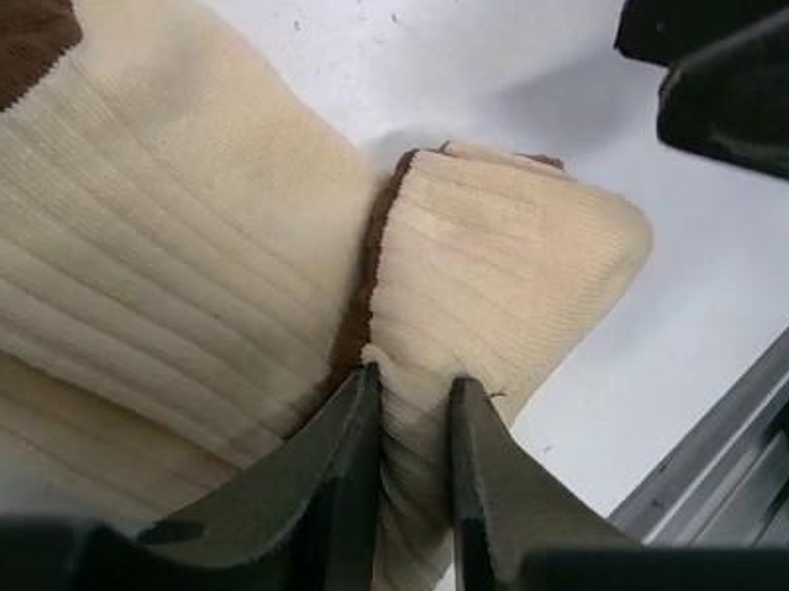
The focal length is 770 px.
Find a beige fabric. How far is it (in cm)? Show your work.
Location: (146, 231)
Edge pixels: (44, 371), (233, 31)
Apparent size = √((233 - 44)² + (371 - 31)²) = 389 px
Real size ≈ 6.7 cm
Distance = focal length × real size / apparent size = 770 × 6.7 / 389 = 13.3 cm
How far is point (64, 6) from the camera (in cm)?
11.6
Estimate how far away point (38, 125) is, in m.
0.107
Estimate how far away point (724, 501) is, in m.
0.290
